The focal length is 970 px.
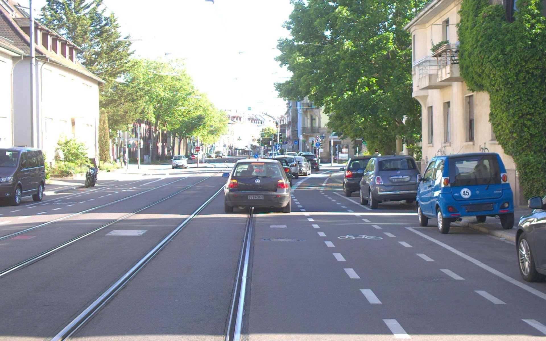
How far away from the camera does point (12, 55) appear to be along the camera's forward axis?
170ft

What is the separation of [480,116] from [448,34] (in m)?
5.77

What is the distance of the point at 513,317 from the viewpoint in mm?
9342

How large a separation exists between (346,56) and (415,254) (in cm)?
3068

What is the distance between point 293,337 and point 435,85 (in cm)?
2818

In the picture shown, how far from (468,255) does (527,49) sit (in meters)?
12.1

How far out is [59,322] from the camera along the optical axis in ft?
29.8

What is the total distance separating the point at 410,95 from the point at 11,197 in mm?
17847

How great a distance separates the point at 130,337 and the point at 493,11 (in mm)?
20657

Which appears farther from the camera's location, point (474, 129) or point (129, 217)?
point (474, 129)

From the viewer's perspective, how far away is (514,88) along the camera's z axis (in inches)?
1031

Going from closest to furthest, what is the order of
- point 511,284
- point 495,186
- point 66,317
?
point 66,317 < point 511,284 < point 495,186

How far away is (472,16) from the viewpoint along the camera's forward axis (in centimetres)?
2983

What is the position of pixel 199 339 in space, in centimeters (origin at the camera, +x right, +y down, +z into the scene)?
(-60, 144, 817)

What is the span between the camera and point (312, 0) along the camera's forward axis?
48302 mm

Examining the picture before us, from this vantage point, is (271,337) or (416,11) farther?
(416,11)

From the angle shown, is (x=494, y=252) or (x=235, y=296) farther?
(x=494, y=252)

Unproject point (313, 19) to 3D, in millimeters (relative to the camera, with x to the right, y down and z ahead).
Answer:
(1994, -6969, 46198)

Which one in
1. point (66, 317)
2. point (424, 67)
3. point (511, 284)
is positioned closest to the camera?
point (66, 317)

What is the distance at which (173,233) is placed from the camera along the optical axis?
18919 mm

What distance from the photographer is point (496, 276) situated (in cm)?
1256

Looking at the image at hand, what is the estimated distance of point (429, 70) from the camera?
4016 centimetres

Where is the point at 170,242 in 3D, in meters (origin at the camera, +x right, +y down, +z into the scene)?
(-1.79, 1.34, 17.32)
